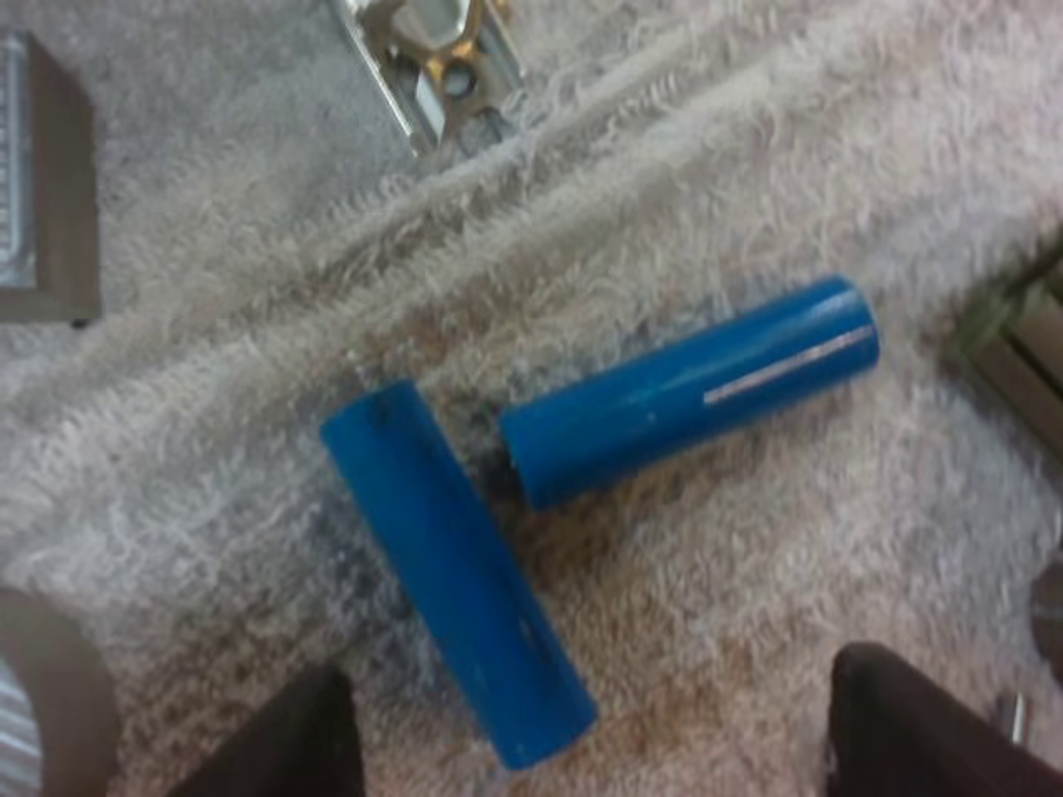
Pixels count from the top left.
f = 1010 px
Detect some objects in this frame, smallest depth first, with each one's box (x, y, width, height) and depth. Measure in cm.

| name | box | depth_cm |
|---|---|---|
| gray round object | [0, 589, 120, 208] | 15.1 |
| gray metal box | [0, 28, 101, 294] | 15.6 |
| blue cylinder | [322, 382, 274, 387] | 16.5 |
| blue cylinder | [500, 277, 380, 231] | 16.8 |
| silver metal bracket | [334, 0, 191, 154] | 17.1 |
| small metal rod | [995, 691, 35, 56] | 18.1 |

